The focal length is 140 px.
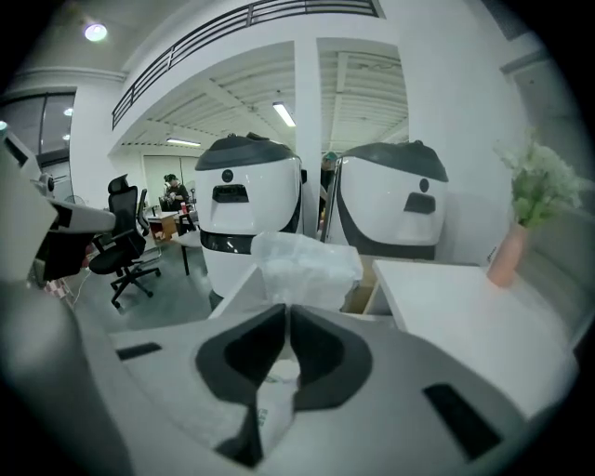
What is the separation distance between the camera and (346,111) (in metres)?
2.33

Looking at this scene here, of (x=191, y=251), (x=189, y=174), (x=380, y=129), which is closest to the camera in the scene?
(x=191, y=251)

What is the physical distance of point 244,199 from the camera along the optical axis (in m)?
0.55

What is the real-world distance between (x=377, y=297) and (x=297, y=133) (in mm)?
1261

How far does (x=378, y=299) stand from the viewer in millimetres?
241

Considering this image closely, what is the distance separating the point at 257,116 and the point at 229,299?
145.25 inches

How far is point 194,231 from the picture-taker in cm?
127.2

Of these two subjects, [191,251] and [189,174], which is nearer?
[191,251]

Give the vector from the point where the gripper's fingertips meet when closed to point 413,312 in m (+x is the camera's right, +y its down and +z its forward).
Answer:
(0.151, 0.037, 0.017)

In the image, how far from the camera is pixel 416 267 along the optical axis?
20.7 centimetres

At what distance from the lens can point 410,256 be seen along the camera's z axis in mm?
504

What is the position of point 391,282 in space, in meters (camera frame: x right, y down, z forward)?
(0.148, 0.067, 0.178)

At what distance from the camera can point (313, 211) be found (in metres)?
1.20

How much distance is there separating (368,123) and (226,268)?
4.29m

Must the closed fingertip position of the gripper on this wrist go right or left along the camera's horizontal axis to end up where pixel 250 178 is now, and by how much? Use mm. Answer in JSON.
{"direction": "left", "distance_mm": 153}

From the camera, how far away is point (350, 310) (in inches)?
11.73

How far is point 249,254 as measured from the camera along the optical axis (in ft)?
2.00

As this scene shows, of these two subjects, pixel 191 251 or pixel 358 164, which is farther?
pixel 191 251

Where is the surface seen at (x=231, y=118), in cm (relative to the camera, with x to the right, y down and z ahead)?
(-137.4, -269.0, 246.7)

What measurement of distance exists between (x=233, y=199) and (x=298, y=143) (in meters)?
0.85

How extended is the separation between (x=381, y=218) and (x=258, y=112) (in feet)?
11.37

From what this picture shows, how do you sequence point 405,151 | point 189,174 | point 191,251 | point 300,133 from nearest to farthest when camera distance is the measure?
point 405,151 → point 300,133 → point 191,251 → point 189,174

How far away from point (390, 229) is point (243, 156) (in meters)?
0.63

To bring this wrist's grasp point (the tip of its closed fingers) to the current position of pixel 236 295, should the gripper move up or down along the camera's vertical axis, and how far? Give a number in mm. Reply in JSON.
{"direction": "down", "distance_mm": 31}

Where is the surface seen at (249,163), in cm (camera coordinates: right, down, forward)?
(-16.2, -28.5, 49.0)

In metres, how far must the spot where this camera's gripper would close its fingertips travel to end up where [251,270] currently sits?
0.15

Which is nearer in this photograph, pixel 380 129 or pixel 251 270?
pixel 251 270
